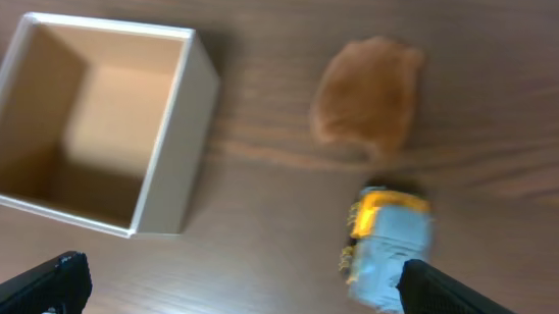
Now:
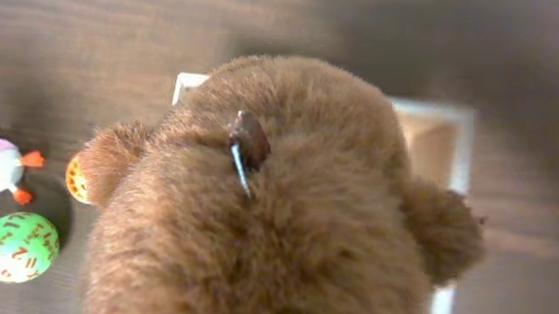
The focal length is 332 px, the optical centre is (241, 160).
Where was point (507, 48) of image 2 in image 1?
[289, 26]
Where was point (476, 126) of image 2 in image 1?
[264, 78]
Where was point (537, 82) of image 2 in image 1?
[306, 49]
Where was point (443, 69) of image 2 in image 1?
[246, 40]
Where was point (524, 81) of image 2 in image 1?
[298, 48]
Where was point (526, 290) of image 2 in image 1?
[285, 195]
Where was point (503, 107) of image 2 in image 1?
[283, 65]
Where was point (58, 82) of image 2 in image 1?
out of view
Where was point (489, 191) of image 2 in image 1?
[267, 123]
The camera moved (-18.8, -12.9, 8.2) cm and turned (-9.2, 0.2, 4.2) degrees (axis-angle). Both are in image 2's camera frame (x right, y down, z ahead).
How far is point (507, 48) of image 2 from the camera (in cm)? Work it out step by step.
Match in image 1: (289, 26)
Lens distortion: small
Corrected for the turn = (289, 26) rotated by (9.2, -0.2, -4.2) degrees = (279, -44)
Shift in x = 279 - 507 = -228 px
Pixels from centre = 279 - 241 = 38 px
Depth = (focal length · move right - pixels from centre · move ahead) / shift = (332 · (-18.8) - 38 · 8.2) / (-228) = (-6241.6 - 311.6) / (-228) = -6553.2 / (-228) = 28.7 cm
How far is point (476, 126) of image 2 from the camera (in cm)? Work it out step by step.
Match in image 1: (264, 78)
Lens distortion: small
Corrected for the turn = (264, 78) rotated by (9.2, -0.2, -4.2) degrees = (256, 17)
Shift in x = 256 - 476 = -220 px
Pixels from centre = 256 - 241 = 15 px
Depth = (focal length · move right - pixels from centre · move ahead) / shift = (332 · (-18.8) - 15 · 8.2) / (-220) = (-6241.6 - 123) / (-220) = -6364.6 / (-220) = 28.9 cm
